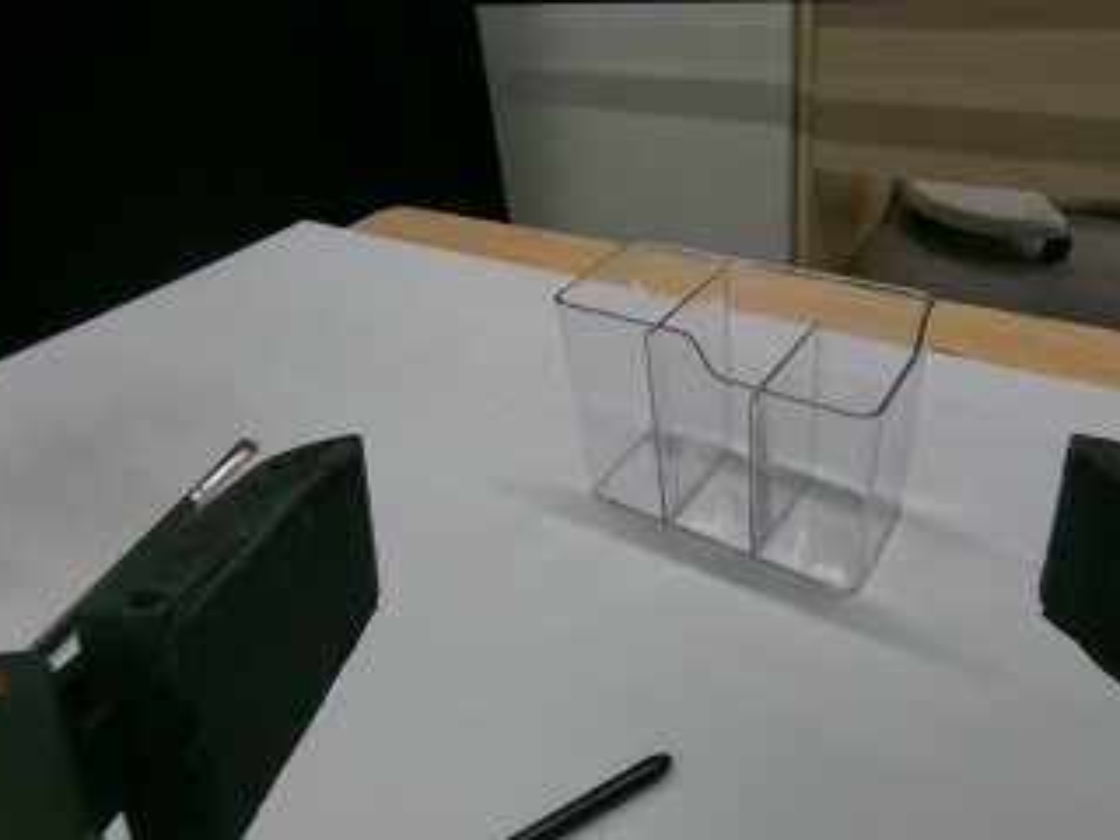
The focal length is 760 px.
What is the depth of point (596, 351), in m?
0.290
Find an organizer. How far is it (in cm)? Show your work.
Location: (747, 362)
Opposite edges: (704, 538), (753, 262)
Apparent size = sqrt((753 - 704)^2 + (538 - 262)^2) = 280 px
Real size: about 11.3 cm
Depth = focal length * real size / apparent size = 760 * 11.3 / 280 = 30.7 cm
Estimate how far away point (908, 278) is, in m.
1.712
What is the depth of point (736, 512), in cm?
29.7
